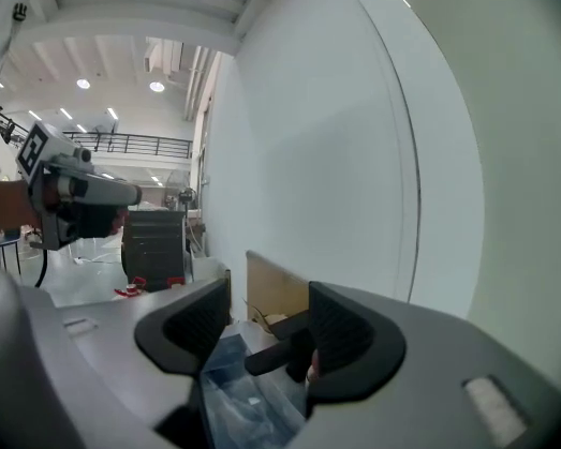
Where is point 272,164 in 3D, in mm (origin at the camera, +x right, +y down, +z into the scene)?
(-27, -225, 581)

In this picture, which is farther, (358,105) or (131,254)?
(131,254)

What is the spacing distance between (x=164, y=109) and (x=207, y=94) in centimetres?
237.6

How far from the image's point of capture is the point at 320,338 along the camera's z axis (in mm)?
82

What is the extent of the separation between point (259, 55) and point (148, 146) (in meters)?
6.758

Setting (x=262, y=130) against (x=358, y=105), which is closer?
(x=358, y=105)

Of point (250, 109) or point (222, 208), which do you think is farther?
point (222, 208)

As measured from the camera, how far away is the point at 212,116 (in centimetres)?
176.1

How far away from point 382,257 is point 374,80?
14.48 inches

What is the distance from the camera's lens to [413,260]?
0.758 ft

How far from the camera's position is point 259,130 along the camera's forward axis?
2.201ft

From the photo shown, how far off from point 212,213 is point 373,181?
1.458m

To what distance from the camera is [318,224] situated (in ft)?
1.358

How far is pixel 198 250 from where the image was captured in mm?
1712

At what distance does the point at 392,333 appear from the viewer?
0.046 m

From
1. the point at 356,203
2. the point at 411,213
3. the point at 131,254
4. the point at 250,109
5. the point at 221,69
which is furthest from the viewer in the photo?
the point at 221,69

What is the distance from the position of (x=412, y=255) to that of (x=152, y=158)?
7482mm

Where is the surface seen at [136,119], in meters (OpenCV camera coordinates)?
(-5.455, -3.841, 4.024)

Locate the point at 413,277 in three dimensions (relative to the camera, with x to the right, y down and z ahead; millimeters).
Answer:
(221, 93, 230)

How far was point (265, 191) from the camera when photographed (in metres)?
0.632

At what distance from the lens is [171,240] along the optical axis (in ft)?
3.799

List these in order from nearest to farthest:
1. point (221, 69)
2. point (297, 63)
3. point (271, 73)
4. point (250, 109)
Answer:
point (297, 63) < point (271, 73) < point (250, 109) < point (221, 69)

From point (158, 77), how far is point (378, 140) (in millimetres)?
7197
